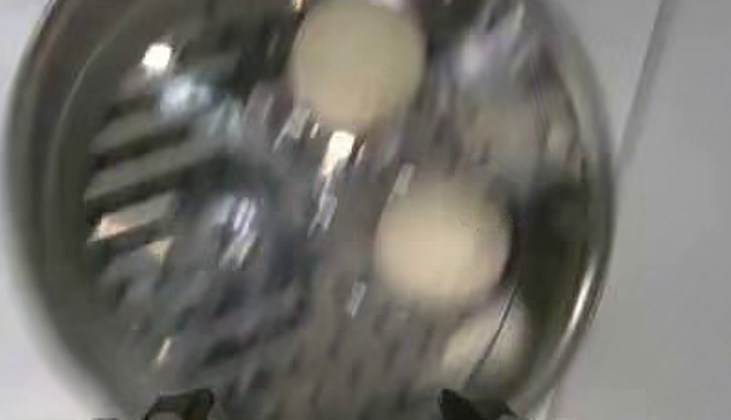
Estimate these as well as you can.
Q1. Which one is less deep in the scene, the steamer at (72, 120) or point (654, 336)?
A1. I'd say the steamer at (72, 120).

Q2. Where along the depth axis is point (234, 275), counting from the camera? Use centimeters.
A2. Roughly 32.7 cm.

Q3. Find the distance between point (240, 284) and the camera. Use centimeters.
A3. Approximately 32.7 cm.

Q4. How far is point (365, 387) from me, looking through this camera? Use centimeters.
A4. About 33.4 cm.

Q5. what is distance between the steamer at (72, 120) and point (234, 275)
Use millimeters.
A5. Around 116 mm, point to point.

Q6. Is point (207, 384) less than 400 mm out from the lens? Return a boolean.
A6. true

